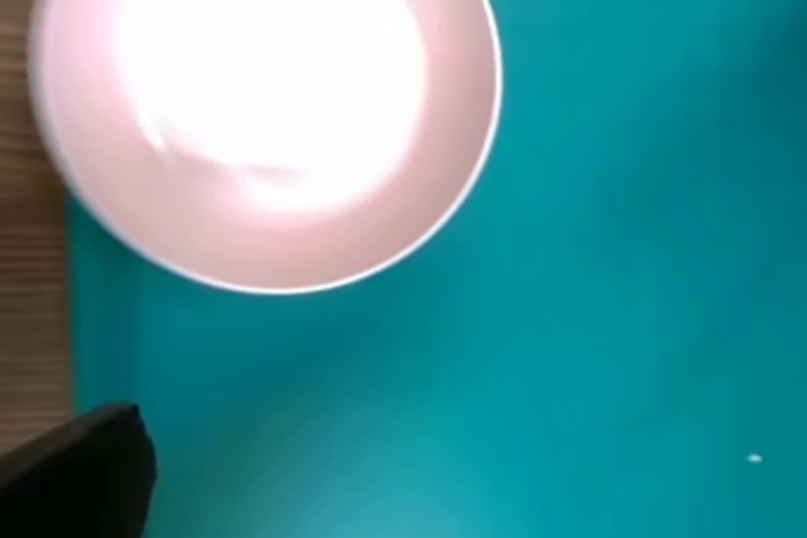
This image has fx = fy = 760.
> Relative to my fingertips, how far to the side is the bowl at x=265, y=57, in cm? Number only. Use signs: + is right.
-7.7
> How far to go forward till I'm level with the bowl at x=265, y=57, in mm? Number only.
157
